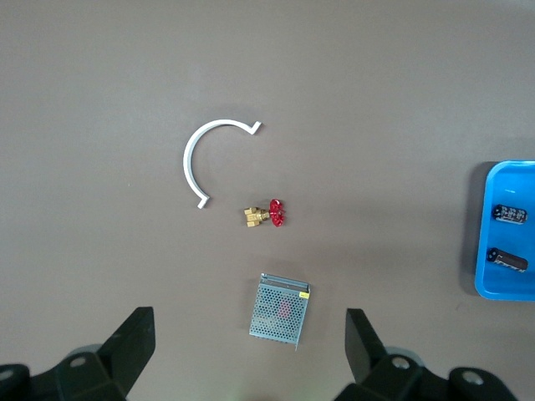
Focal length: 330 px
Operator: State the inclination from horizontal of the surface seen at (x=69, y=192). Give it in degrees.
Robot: 0°
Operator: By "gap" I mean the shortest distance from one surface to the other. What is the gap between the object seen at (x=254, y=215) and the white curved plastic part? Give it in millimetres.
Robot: 70 millimeters
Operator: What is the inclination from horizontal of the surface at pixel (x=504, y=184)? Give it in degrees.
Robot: 0°
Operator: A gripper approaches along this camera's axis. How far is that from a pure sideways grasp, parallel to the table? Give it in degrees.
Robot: 82°
